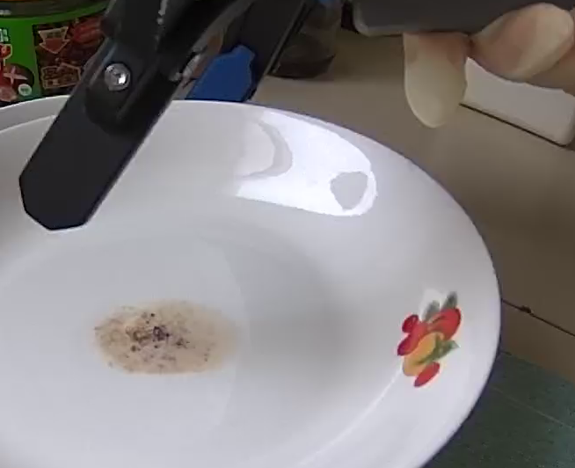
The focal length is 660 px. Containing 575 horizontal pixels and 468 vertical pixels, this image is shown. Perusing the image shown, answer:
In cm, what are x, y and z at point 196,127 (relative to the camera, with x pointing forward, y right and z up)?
(21.0, -2.9, 3.5)

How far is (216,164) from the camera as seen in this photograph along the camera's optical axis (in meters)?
0.214

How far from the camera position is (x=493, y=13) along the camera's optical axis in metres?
0.162

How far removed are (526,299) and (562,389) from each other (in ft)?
0.165

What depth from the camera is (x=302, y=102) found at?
0.378m

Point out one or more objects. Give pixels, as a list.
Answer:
- brown stain (150, 324)

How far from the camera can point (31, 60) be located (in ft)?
1.052

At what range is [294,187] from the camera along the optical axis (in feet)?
0.664

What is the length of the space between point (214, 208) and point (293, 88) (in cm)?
20.3

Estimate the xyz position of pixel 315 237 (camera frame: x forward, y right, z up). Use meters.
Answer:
(0.192, 0.008, -0.001)

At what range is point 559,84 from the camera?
0.569 ft

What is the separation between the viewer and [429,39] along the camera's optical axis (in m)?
0.171

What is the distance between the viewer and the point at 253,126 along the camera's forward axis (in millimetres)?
214
